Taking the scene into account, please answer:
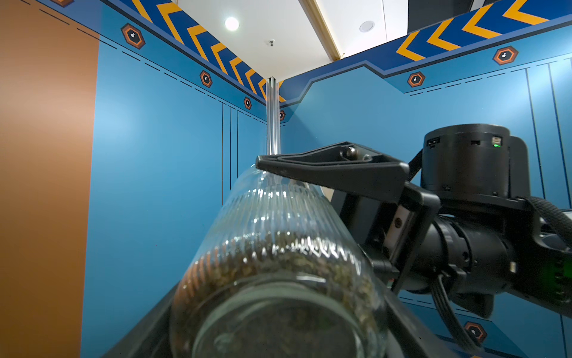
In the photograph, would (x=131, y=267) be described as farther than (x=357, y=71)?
No

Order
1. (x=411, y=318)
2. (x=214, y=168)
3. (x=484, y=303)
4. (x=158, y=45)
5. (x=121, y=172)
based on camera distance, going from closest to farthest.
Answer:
(x=411, y=318) < (x=484, y=303) < (x=121, y=172) < (x=158, y=45) < (x=214, y=168)

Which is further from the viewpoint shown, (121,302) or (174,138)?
(174,138)

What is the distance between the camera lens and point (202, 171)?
57.9 cm

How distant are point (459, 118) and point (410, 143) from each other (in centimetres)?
13.1

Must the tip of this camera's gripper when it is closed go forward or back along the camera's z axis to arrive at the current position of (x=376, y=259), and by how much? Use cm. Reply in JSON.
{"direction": "forward", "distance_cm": 2.3}

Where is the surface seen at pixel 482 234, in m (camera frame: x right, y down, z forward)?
(0.146, 0.040, 0.144)

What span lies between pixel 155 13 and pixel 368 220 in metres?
0.64

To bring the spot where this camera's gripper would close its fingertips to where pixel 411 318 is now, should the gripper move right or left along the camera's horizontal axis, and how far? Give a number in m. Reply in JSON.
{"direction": "right", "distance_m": 0.040}

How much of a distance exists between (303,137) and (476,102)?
0.52 metres

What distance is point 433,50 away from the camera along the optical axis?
61.0 centimetres

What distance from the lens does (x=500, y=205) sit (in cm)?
14.2

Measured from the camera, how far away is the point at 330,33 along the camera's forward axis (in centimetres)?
202.2

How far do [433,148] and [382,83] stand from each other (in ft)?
1.99

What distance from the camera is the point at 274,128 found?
0.86m

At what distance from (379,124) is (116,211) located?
752mm

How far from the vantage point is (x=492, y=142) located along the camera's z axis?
0.15 metres

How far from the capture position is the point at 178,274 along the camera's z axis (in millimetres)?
500

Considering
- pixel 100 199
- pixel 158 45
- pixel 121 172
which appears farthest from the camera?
pixel 158 45

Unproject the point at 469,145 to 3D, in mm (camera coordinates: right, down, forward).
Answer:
(145, -22, 153)

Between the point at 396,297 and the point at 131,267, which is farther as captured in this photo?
the point at 131,267

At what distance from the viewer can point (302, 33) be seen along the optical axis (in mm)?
2025

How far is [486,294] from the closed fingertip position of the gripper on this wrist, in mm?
153

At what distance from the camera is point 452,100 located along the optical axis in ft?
1.90

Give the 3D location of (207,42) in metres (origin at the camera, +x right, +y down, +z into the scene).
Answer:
(-0.225, -0.388, 0.622)

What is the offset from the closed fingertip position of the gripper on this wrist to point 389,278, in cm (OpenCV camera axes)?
(6.2, 0.4, 1.7)

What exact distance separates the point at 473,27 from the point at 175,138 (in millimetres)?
872
